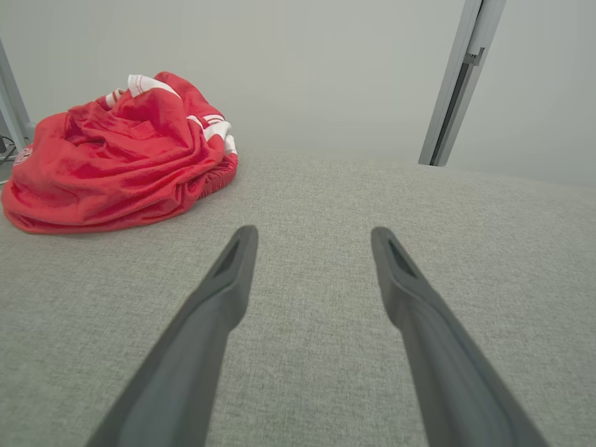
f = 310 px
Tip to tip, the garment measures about 0.24 m.
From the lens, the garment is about 0.26 m away.
